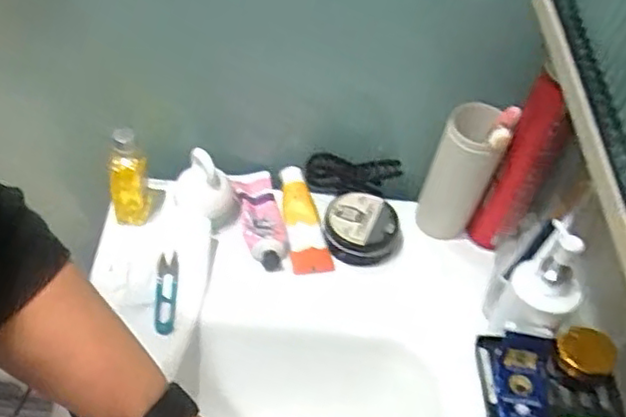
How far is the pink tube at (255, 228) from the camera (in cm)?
77.5
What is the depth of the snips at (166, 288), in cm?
71.9
